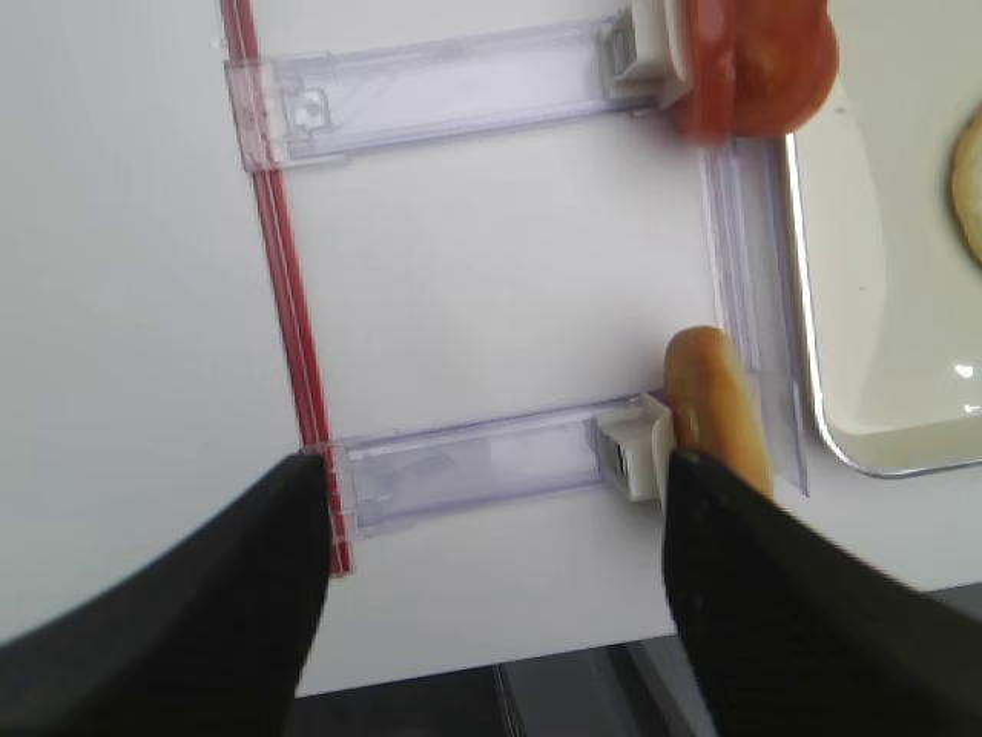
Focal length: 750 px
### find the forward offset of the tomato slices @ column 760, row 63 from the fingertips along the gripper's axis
0.147 m.

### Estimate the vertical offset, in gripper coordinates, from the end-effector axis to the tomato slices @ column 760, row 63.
0.062 m up.

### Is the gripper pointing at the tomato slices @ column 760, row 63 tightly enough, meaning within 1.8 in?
Nope.

